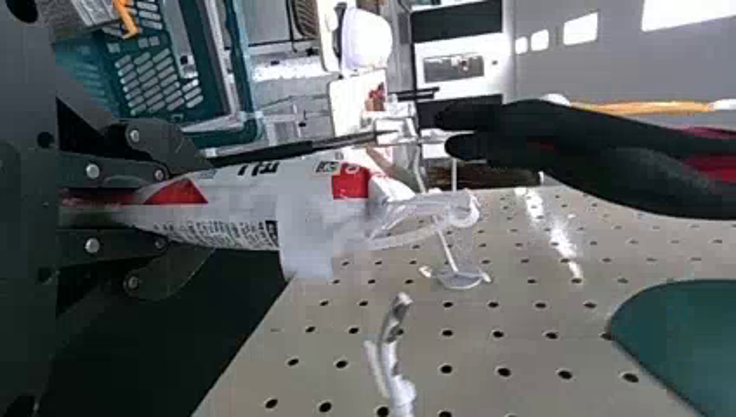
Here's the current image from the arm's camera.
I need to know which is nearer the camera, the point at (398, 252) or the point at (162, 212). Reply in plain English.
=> Looking at the point at (398, 252) and the point at (162, 212), what sits nearer the lens is the point at (162, 212).
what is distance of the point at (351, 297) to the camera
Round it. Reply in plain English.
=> Seen from the camera, the point at (351, 297) lies at a depth of 27 centimeters.
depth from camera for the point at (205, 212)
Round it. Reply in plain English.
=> Looking through the camera, the point at (205, 212) is about 11 centimeters away.
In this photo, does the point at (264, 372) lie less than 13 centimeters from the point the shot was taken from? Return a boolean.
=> False
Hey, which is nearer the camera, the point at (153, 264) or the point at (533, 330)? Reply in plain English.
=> Looking at the point at (153, 264) and the point at (533, 330), what sits nearer the lens is the point at (153, 264).
